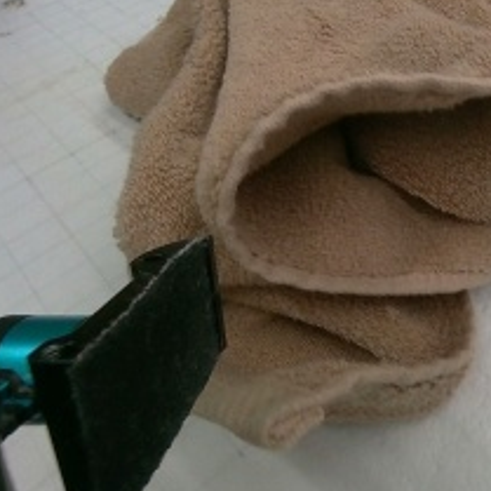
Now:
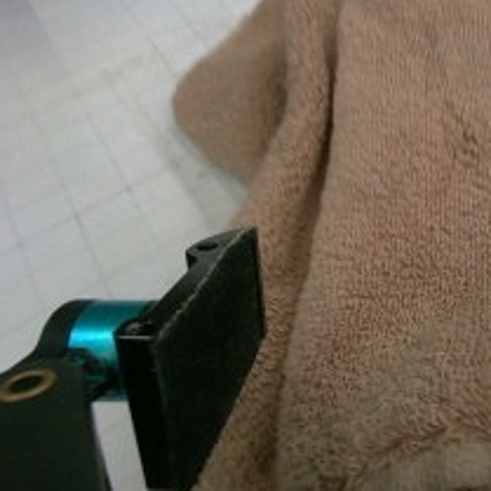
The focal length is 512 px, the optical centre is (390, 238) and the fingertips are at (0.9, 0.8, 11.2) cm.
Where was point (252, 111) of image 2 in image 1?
[171, 66]
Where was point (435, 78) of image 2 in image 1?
out of view
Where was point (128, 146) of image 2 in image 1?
[68, 127]
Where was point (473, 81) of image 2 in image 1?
out of view
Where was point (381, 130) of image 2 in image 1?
[262, 29]
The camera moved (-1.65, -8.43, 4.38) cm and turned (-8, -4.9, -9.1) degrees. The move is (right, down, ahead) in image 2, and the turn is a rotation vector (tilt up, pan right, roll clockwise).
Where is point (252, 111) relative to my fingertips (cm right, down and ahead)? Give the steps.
Same point in image 1: (171, 66)
Lens distortion: small
Without the rotation = (171, 66) rotated by (8, 4.9, 9.1) degrees = (245, -42)
Disparity in y = -42 − 111 = -153 px
Pixels from centre = -42 − 238 = -280 px
Depth = (focal length × move down − pixels from centre × move ahead) ÷ disparity = (512 × (-8.43) − (-280) × 4.38) ÷ (-153) = (-4316.16 − (-1226.4)) ÷ (-153) = -3089.76 ÷ (-153) = 20.2 cm
Right of the camera = (x − centre x) × depth ÷ focal length = (252 − 390) × 20.2 ÷ 512 = -5.4 cm
Down from the camera = (y − centre y) × depth ÷ focal length = (111 − 238) × 20.2 ÷ 512 = -5.0 cm
Offset = (right, down, depth) − fingertips = (-5.4, -5.0, 20.2) − (0.9, 0.8, 11.2) = (-6.3, -5.8, 9.0) cm
Between the fingers? no
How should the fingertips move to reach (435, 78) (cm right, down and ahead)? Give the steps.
Same point in image 1: out of view, so can't triangulate
Depth ≈ 16.7 cm
Right of the camera = (x − centre x) × depth ÷ focal length = (435 − 390) × 16.7 ÷ 512 = 1.5 cm
Down from the camera = (y − centre y) × depth ÷ focal length = (78 − 238) × 16.7 ÷ 512 = -5.2 cm
Offset = (right, down, depth) − fingertips = (1.5, -5.2, 16.7) − (0.9, 0.8, 11.2) = (0.6, -6.0, 5.5) cm
Between the fingers? no
